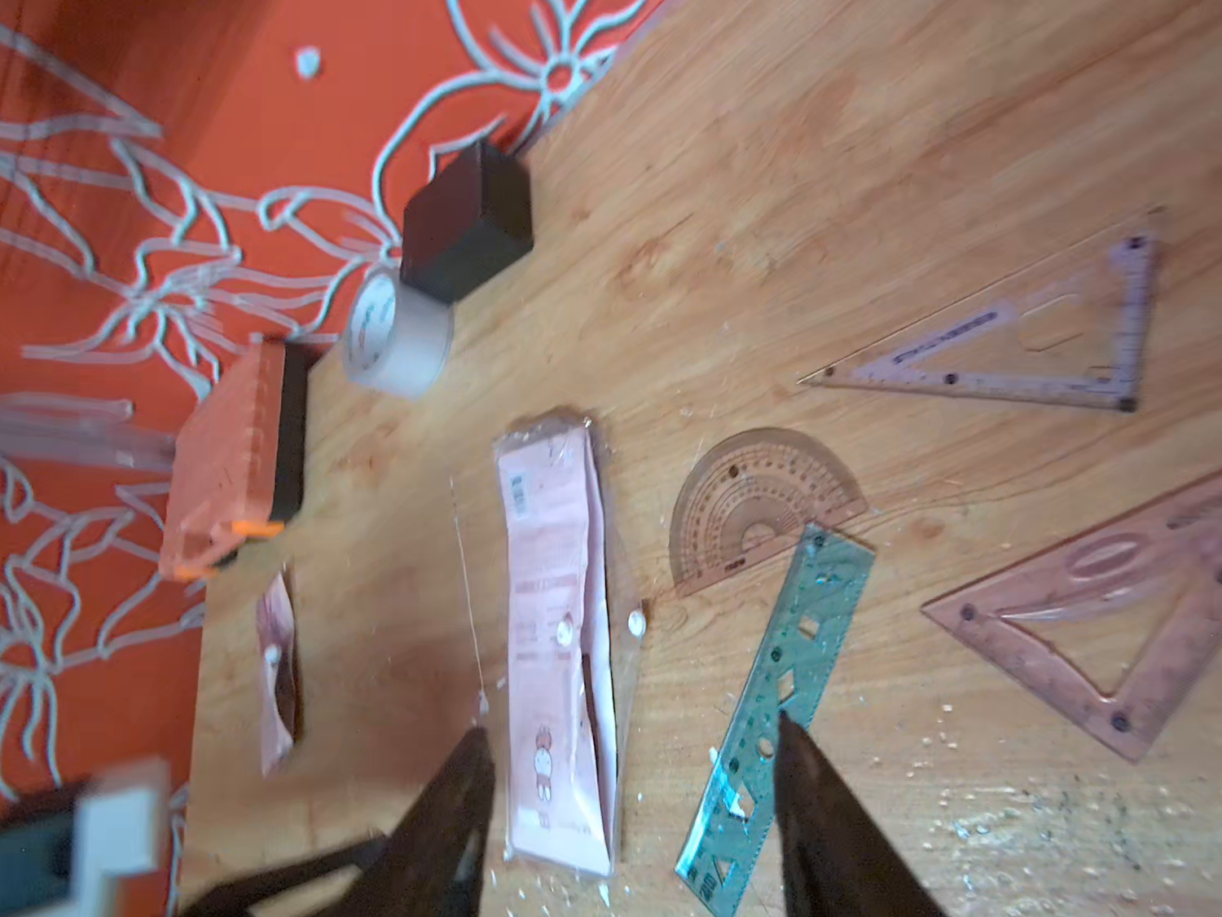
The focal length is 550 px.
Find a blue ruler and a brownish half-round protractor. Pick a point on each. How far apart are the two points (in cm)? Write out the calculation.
Blue ruler: at (828, 572), depth ≈ 23.1 cm
Brownish half-round protractor: at (769, 481), depth ≈ 25.5 cm
Offset in the image plane ≈ 3.9 cm
Depth offset = 25.5 - 23.1 = 2.4 cm
Straight-line distance = √(offset in the image plane² + depth offset²) = √(3.9² + 2.4²) = 4.6 cm
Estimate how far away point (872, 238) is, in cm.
24.4
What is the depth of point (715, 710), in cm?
25.2
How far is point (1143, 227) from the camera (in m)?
0.186
